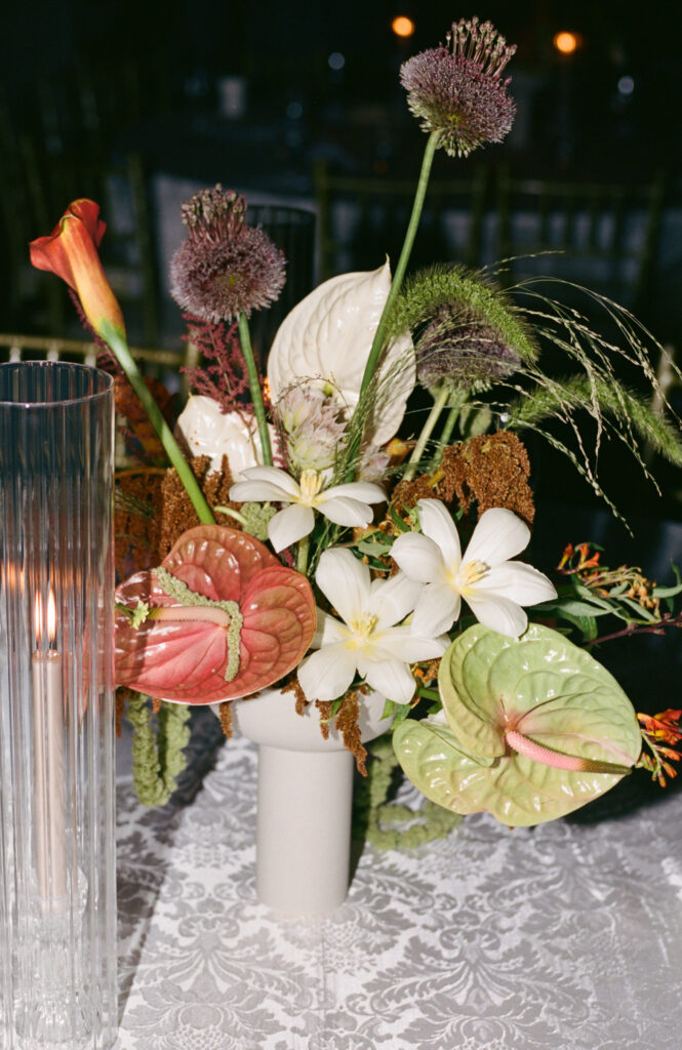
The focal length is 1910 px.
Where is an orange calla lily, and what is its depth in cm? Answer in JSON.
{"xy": [108, 317], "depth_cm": 114.3}
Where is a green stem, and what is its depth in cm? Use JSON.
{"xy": [394, 289], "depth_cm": 112.1}
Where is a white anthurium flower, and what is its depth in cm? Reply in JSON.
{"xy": [344, 348], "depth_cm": 119.4}
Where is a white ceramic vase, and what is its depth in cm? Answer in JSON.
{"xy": [302, 800], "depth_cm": 123.5}
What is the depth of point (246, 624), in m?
1.13
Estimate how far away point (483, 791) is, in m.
1.12
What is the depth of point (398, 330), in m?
1.14
